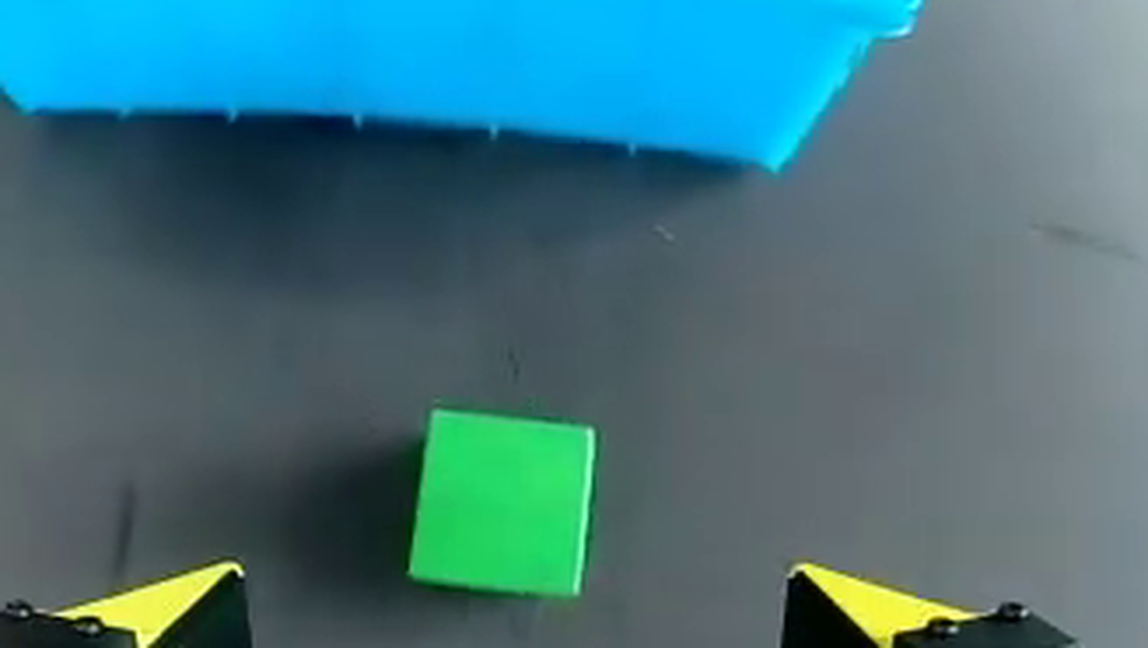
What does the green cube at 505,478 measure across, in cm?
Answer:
The green cube at 505,478 measures 2.9 centimeters across.
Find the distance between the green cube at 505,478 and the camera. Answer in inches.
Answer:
Seen from the camera, the green cube at 505,478 lies at a depth of 5.1 inches.
